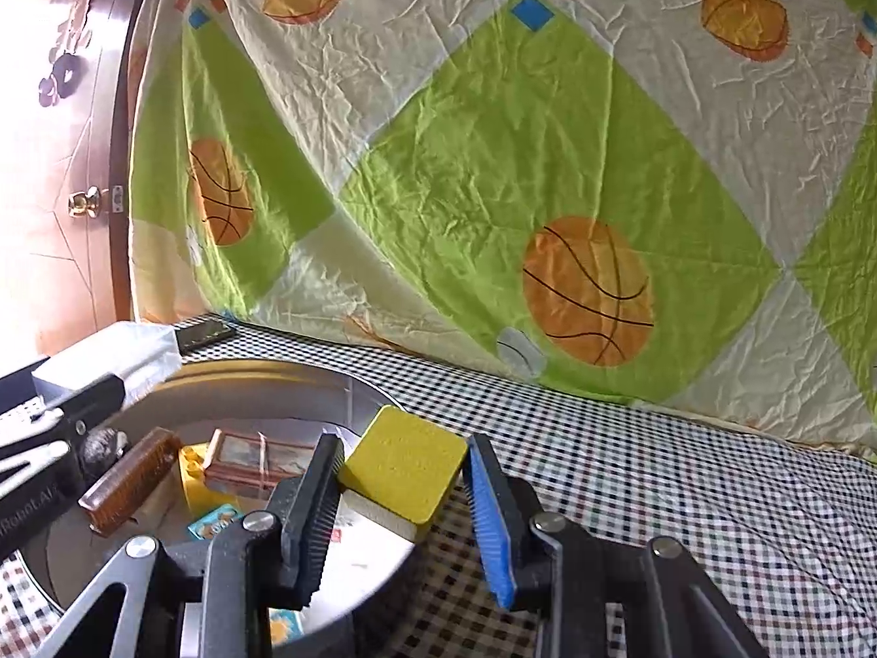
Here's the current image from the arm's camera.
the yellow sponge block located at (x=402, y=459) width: 3 cm
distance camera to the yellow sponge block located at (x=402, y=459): 11 cm
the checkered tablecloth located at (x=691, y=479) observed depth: 30 cm
